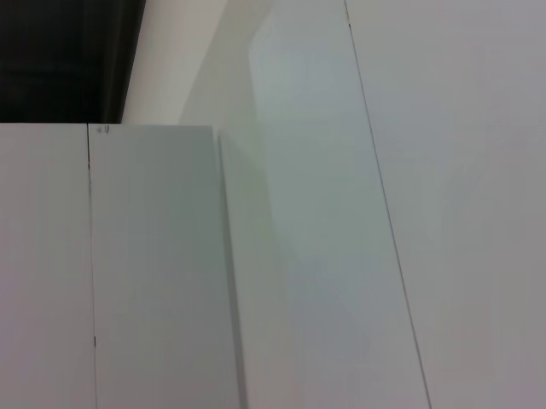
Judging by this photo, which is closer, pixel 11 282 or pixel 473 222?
pixel 473 222

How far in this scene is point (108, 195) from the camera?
135.7cm

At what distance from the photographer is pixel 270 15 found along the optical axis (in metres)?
0.99

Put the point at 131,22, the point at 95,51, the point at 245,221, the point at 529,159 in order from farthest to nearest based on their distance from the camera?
the point at 95,51
the point at 131,22
the point at 245,221
the point at 529,159

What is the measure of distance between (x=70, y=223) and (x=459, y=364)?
106.6cm

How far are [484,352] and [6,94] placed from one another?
444.0 cm

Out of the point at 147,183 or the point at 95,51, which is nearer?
the point at 147,183

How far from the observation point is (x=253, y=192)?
111.4 cm

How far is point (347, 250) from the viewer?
0.72 meters

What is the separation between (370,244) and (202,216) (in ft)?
2.58

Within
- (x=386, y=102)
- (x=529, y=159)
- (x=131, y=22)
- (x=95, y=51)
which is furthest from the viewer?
(x=95, y=51)

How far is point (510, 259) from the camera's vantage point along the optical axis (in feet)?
1.53

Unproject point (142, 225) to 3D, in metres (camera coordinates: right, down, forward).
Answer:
(-0.355, 0.050, 1.354)

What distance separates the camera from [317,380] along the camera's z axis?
0.83 m

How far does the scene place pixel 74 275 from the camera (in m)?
1.28

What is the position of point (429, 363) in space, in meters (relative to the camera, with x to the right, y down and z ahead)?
(0.164, 0.172, 0.567)

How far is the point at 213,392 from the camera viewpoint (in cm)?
127.1

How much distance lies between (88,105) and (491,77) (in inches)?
167.58

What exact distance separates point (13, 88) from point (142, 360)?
3572mm

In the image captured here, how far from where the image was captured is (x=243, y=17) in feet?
3.75

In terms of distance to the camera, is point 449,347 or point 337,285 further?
point 337,285

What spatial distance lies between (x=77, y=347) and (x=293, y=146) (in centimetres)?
75.5

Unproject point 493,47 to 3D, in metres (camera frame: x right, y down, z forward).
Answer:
(0.197, -0.146, 0.478)
